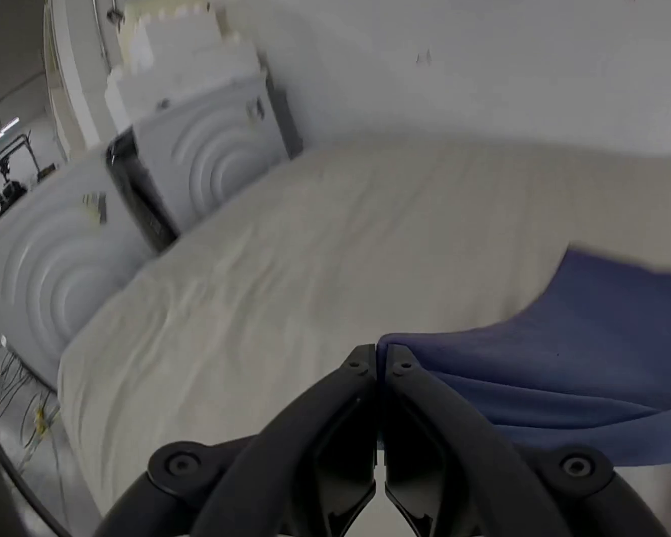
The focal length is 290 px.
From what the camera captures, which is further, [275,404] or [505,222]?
[505,222]

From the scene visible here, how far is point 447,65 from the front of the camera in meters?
0.65

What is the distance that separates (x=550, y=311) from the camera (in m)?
0.26

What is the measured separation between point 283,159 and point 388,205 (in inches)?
27.68

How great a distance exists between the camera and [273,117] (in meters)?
0.99

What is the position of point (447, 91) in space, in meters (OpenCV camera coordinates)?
(0.330, -0.535, 0.704)

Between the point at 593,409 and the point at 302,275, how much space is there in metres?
0.42

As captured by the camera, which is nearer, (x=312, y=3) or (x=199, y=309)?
(x=199, y=309)

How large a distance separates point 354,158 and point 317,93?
42.5 centimetres

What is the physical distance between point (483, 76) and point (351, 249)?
65.8 cm

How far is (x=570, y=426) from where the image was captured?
181 millimetres

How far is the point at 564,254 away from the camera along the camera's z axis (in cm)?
31.0

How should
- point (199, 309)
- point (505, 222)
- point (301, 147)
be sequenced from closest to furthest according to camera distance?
point (505, 222)
point (199, 309)
point (301, 147)

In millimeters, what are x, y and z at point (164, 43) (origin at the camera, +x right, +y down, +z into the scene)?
(-586, -665, 613)

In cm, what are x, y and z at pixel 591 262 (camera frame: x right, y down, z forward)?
(33.8, 0.6, 27.9)

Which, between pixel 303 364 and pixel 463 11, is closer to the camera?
pixel 303 364

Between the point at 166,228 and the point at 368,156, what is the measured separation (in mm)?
683

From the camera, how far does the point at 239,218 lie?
2.213ft

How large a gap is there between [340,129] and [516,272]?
934 mm

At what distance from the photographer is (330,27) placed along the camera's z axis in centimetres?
75.1

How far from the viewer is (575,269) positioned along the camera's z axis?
0.929ft

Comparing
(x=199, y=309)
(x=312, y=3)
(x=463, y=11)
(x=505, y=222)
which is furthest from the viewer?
(x=312, y=3)

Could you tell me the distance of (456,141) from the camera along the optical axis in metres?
0.72
